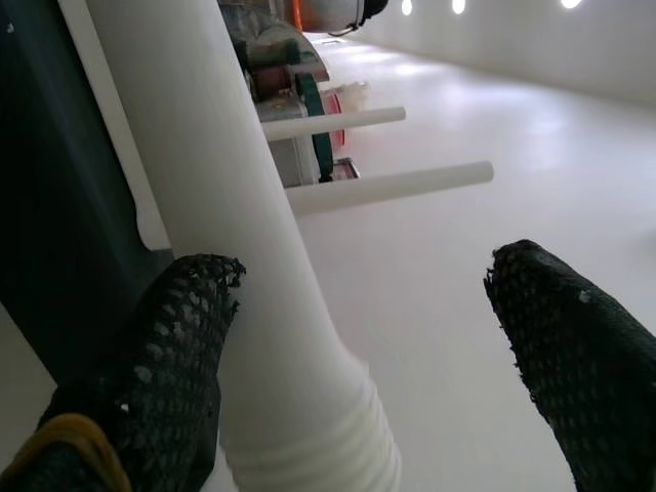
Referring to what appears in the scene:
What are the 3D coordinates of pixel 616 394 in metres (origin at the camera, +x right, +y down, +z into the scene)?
(0.042, 0.022, 0.060)

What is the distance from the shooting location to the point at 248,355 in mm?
98

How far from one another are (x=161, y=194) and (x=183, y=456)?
0.194 feet

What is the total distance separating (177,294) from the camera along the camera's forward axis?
75 millimetres

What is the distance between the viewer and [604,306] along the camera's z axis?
69 mm

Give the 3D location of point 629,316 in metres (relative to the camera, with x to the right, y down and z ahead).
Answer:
(0.051, 0.013, 0.070)

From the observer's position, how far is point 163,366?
63 millimetres

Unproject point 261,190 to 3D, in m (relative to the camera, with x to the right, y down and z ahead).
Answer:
(-0.016, -0.012, 0.102)

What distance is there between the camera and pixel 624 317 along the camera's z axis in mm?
68

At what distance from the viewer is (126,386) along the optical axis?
0.189 ft

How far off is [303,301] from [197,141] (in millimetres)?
46

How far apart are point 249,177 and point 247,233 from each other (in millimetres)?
13

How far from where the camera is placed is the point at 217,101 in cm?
9.8

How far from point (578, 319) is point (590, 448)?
20 mm

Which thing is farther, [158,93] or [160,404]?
[158,93]

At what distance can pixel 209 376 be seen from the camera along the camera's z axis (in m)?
0.07

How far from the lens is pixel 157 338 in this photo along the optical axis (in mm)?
66

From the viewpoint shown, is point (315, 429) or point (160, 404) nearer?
point (160, 404)

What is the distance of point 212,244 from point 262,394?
3.7 centimetres

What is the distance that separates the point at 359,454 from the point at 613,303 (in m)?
0.07
